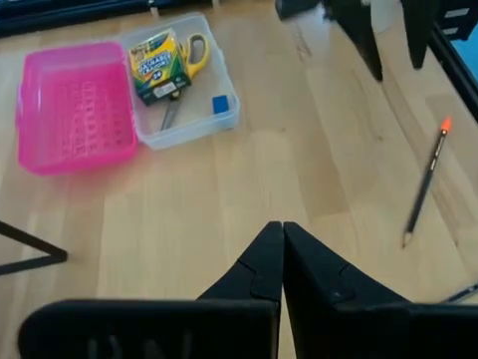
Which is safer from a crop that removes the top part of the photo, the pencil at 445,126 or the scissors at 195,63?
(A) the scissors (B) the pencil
B
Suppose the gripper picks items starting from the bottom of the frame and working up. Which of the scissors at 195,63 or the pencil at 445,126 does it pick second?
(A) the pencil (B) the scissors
B
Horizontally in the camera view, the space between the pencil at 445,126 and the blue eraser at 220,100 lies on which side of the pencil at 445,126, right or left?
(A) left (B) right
A
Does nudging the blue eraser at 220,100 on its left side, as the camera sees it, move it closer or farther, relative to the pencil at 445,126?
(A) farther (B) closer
B
